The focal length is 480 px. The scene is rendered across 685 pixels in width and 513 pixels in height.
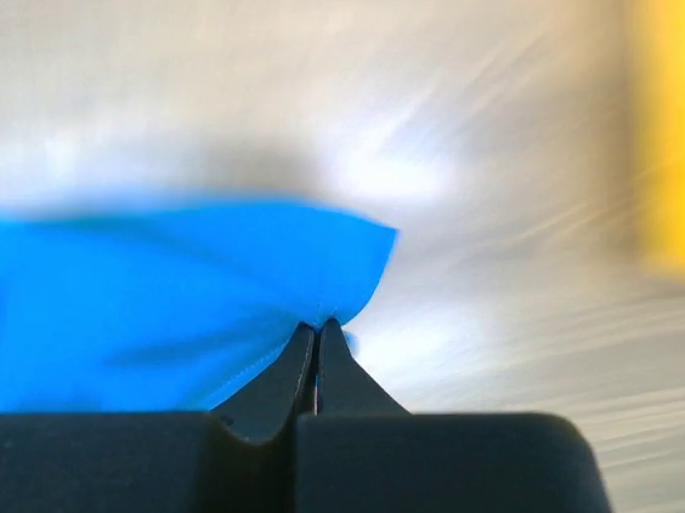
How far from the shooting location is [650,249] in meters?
0.250

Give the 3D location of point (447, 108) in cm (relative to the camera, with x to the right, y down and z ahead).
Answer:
(4.9, -7.0, 22.8)

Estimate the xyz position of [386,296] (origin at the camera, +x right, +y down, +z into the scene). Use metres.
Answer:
(0.021, 0.020, 0.234)

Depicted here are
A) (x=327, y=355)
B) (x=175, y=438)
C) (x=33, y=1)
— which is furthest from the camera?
(x=33, y=1)

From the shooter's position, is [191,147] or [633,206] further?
[633,206]

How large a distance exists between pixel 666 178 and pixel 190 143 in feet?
0.730

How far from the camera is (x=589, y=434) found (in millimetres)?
258

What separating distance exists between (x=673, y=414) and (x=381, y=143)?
0.725 ft

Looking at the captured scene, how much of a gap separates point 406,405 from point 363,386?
161mm

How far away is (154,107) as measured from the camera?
0.210 m

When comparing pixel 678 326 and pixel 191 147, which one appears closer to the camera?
pixel 191 147

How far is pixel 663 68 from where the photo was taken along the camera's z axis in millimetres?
227

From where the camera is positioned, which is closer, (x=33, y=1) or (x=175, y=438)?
(x=175, y=438)

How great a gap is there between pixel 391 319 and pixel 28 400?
0.574ft

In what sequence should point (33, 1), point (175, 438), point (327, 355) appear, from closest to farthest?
point (175, 438)
point (327, 355)
point (33, 1)

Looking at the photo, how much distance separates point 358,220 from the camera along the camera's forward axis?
22.8cm

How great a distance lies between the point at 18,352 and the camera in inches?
8.46

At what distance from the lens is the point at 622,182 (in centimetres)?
24.4

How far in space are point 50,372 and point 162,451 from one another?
8.92 inches

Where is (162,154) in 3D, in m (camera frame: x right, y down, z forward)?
(-0.080, -0.045, 0.213)

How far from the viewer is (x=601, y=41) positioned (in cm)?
23.4

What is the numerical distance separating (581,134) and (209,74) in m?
0.179

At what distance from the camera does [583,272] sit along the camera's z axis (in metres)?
0.247
